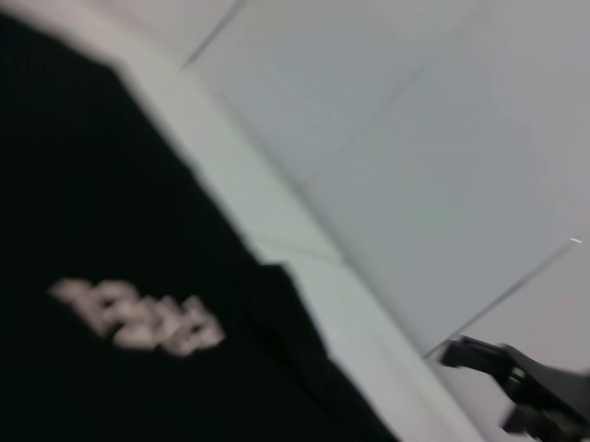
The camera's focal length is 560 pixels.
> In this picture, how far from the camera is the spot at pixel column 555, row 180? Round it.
0.82 metres
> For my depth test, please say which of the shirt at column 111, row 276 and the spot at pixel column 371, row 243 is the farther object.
the spot at pixel column 371, row 243
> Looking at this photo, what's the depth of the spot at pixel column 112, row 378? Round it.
0.32 metres
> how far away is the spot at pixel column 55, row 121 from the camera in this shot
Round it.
0.53 metres
